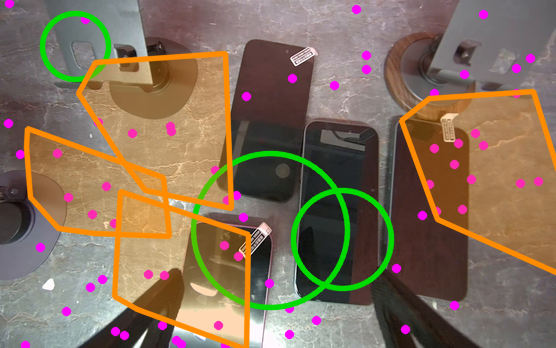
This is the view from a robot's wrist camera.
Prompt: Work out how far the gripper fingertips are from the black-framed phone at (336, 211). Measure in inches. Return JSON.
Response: {"result_in": 3.8}

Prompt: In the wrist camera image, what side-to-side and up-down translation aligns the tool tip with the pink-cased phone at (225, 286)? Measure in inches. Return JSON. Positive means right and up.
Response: {"right_in": -1.5, "up_in": -2.4}

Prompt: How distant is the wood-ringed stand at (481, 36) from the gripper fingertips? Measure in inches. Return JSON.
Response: {"result_in": 8.4}

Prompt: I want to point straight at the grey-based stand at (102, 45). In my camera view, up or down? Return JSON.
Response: {"result": "up"}

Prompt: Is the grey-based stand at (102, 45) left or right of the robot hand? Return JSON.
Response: {"result": "left"}

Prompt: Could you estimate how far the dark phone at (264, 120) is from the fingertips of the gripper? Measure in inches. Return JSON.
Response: {"result_in": 5.1}

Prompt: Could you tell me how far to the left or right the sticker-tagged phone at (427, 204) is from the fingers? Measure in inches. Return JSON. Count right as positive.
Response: {"right_in": 5.5}

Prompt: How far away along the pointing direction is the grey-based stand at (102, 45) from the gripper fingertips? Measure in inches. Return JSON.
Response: {"result_in": 3.8}

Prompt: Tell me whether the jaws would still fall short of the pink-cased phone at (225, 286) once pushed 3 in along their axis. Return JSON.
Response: {"result": false}

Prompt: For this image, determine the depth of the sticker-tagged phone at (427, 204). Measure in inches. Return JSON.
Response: {"result_in": 7.0}

